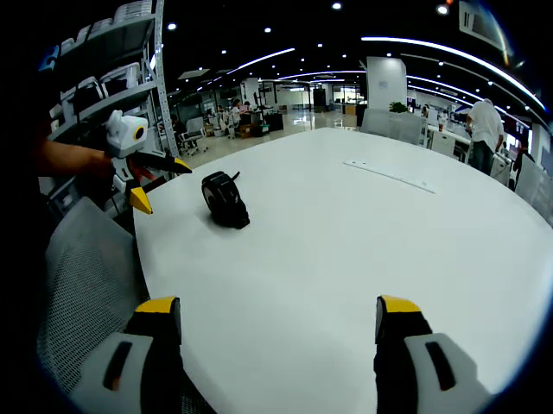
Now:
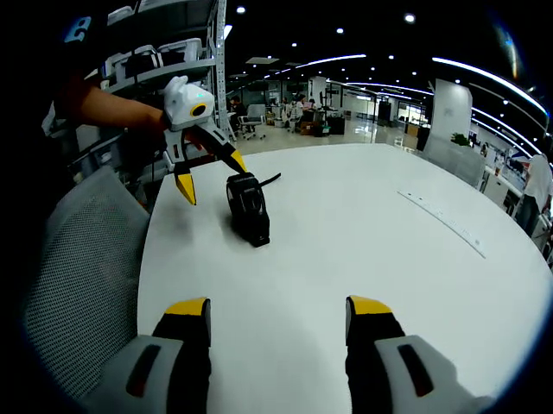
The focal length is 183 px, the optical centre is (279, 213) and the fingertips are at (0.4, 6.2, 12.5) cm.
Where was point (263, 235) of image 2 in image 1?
[244, 218]
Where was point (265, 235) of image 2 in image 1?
[245, 217]
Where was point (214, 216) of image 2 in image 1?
[194, 217]
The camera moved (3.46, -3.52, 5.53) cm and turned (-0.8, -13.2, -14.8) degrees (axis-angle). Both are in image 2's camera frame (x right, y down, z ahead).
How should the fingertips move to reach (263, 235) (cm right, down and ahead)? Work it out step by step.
Match in image 1: (244, 218)
Lens distortion: small
With the camera's turn undone = (244, 218) rotated by (0.8, 13.2, 14.8) degrees = (286, 212)
Disparity in x = 286 - 263 = 23 px
Pixels from centre = 286 - 279 = 7 px
Depth = (focal length · move right - pixels from centre · move ahead) / disparity = (183 · 3.46 - 7 · 5.53) / 23 = (633.18 - 38.71) / 23 = 594.47 / 23 = 25.8 cm
Right of the camera = (x - centre x) · depth / focal length = (263 - 279) · 25.8 / 183 = -2.3 cm
Down from the camera = (y - centre y) · depth / focal length = (235 - 213) · 25.8 / 183 = 3.1 cm
From the fingertips = (right, down, depth) - fingertips = (-2.3, 3.1, 25.8) - (0.4, 6.2, 12.5) = (-2.7, -3.1, 13.3) cm
Between the fingers? no
